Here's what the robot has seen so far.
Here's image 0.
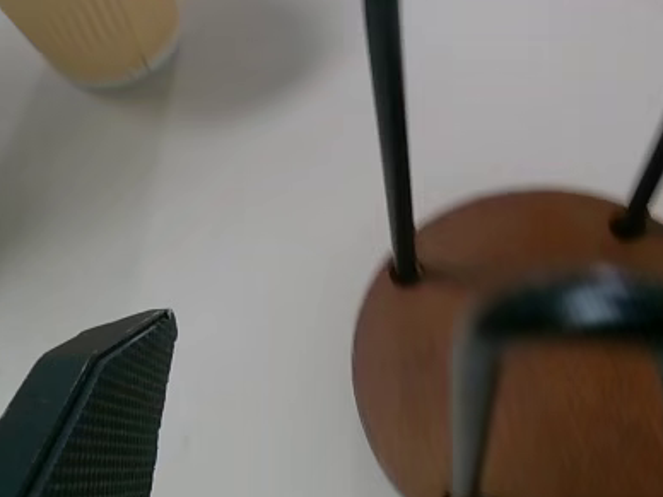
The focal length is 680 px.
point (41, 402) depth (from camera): 0.069 m
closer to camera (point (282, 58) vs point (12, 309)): point (12, 309)
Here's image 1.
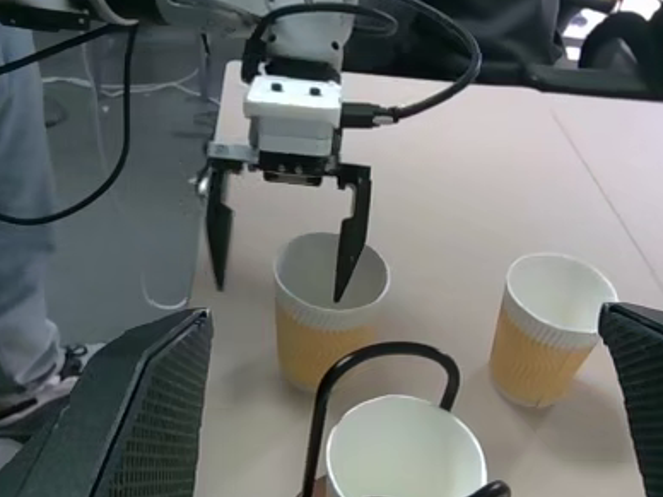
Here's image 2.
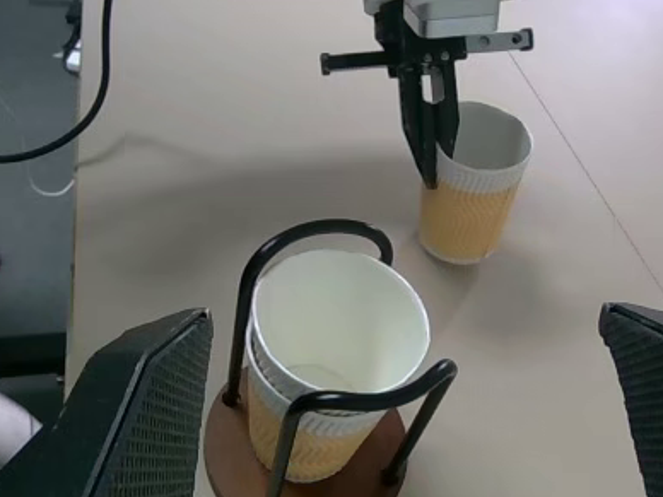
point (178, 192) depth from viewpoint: 0.448 m
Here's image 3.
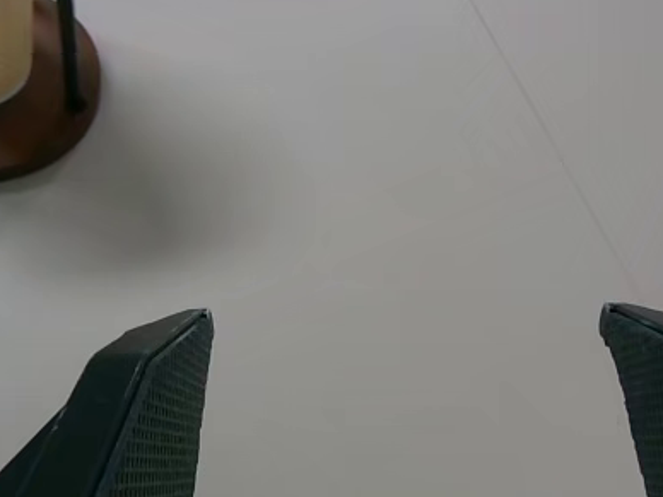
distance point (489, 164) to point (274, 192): 0.120 m
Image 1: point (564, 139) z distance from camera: 0.762 m
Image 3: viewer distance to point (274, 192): 0.303 m
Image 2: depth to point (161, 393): 0.080 m
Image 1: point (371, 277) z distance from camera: 0.420 m
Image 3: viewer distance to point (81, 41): 0.302 m
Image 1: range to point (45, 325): 1.120 m
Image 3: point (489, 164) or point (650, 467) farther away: point (489, 164)
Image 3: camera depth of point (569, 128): 0.380 m
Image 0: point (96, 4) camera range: 0.224 m
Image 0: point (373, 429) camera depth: 0.172 m
